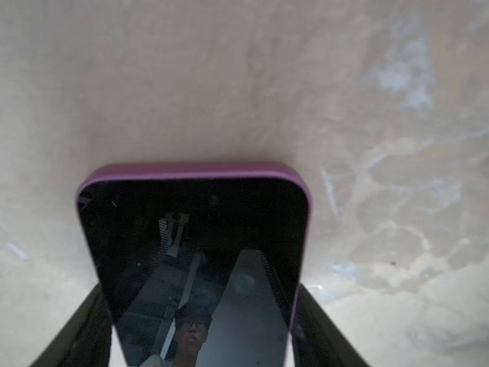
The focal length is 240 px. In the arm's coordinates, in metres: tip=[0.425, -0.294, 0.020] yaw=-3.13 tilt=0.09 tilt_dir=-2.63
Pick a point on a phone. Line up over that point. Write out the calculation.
Phone: at (196, 233)
Going straight down, the gripper lands at: (210, 295)
Error right in the image ≈ -0.005 m
Error up in the image ≈ 0.037 m
Image right, in the arm's axes = (cos(yaw), sin(yaw)) = (cos(-3.13), sin(-3.13)) = (-1.000, -0.012)
Image up, in the arm's axes = (-sin(yaw), cos(yaw)) = (0.012, -1.000)
Move = error right × image right + error up × image up = -0.005 × (-1.000, -0.012) + 0.037 × (0.012, -1.000) = (0.005, -0.037) m
New position = tip + move = (0.425, -0.294) + (0.005, -0.037) = (0.430, -0.331) m
Distance to move = √(0.005² + (-0.037)²) = 0.037 m
Lined up to begin with (within 0.02 m)? 0.037 ≥ 0.02, so no
